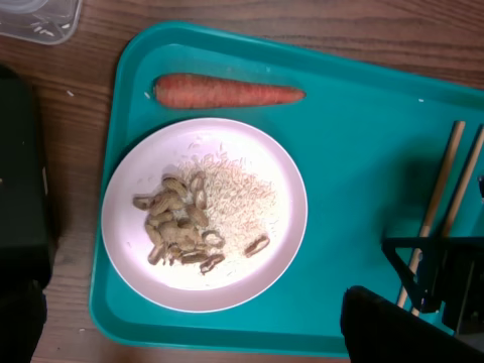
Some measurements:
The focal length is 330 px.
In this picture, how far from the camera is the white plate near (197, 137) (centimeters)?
Estimated at 28.5 centimeters.
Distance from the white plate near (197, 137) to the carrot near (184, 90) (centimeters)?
Just about 4.5 centimeters.
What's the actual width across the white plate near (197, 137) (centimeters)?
Just about 18.7 centimeters.
